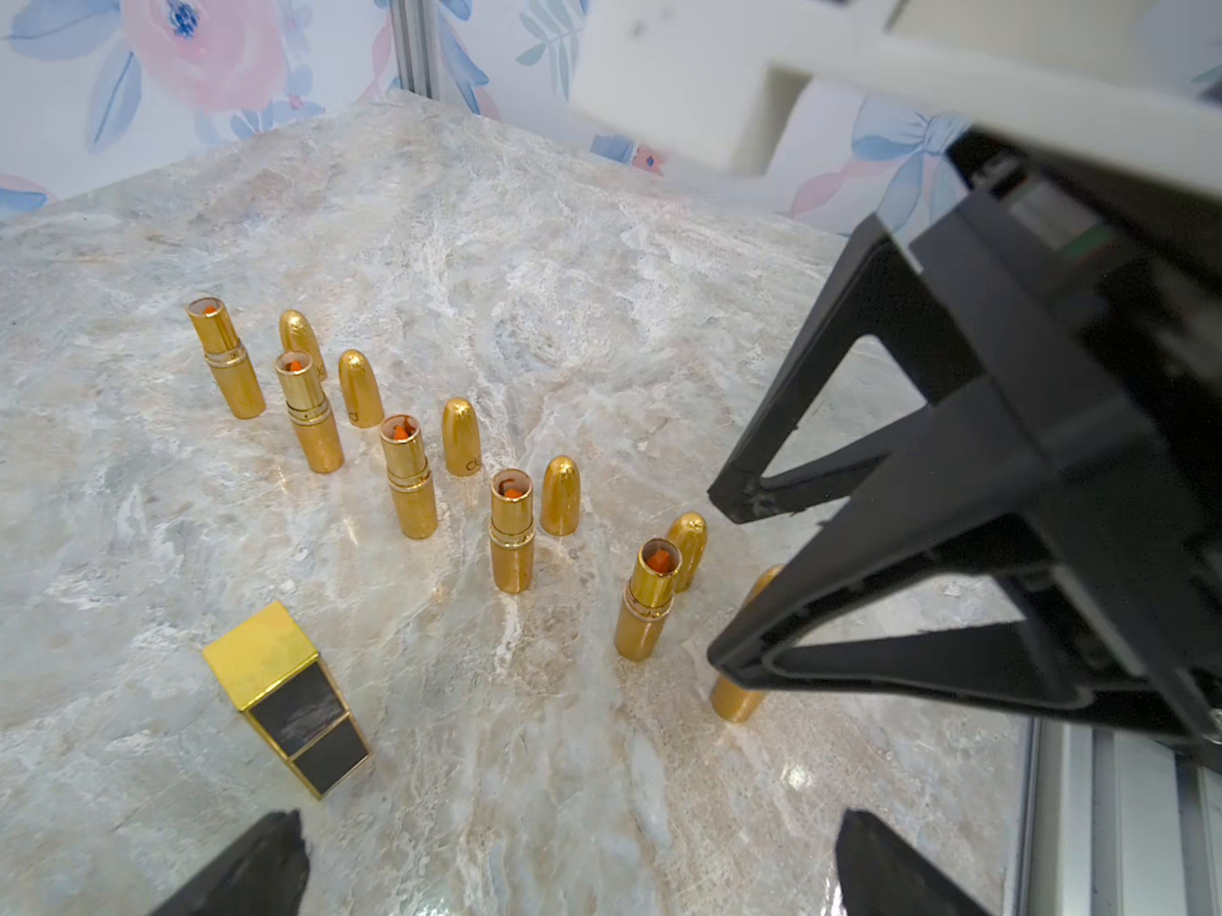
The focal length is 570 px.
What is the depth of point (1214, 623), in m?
0.075
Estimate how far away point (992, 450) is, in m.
0.078
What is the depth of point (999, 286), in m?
0.091
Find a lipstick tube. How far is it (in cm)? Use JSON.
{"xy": [401, 432], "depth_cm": 23.9}
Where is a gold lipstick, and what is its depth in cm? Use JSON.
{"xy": [210, 317], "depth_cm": 27.7}
